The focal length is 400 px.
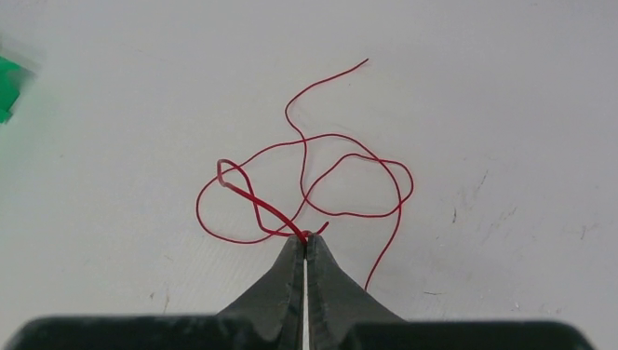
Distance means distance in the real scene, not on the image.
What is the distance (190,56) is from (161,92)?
0.164 feet

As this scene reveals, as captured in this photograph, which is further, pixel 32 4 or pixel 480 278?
pixel 32 4

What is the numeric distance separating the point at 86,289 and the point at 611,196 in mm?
468

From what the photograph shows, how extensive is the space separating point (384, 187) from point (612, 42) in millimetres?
245

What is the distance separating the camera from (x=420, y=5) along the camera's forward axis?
16.11 inches

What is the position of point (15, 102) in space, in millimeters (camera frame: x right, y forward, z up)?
(-331, 454, 81)

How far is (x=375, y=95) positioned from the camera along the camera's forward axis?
1.269 ft

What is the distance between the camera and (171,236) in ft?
1.23

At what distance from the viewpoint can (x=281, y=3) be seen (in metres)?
0.44

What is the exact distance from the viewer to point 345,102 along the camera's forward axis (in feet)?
1.28

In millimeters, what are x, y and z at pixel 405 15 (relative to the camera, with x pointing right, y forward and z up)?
(96, 409, 159)

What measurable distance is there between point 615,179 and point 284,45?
0.32m

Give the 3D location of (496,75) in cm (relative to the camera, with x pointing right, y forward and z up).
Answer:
(17.3, 37.3, 9.1)

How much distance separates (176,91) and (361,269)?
0.863 feet

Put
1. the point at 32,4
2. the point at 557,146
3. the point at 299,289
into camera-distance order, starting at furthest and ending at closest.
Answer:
the point at 32,4 → the point at 557,146 → the point at 299,289

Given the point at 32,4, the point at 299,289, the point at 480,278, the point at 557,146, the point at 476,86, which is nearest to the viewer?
the point at 299,289

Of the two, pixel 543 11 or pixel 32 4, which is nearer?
pixel 543 11

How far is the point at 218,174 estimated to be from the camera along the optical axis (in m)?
0.39

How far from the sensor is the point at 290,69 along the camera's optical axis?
0.41m

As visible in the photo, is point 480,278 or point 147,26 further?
point 147,26

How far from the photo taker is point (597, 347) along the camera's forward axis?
0.959 ft

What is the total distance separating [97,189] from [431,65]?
1.151ft

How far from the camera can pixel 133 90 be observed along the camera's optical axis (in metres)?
0.43
